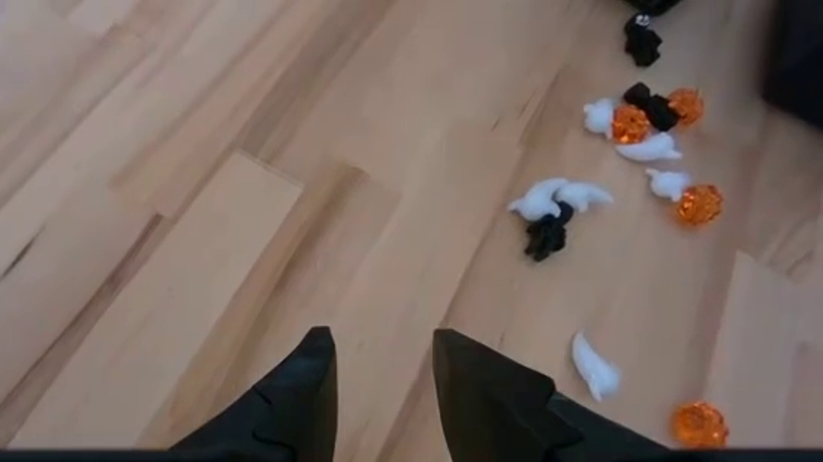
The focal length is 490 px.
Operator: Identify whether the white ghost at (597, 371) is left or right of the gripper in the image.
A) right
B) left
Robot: A)
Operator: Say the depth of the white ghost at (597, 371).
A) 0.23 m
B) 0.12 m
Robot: A)
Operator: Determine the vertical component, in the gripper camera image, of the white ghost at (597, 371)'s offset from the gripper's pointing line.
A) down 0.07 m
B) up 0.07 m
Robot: A)
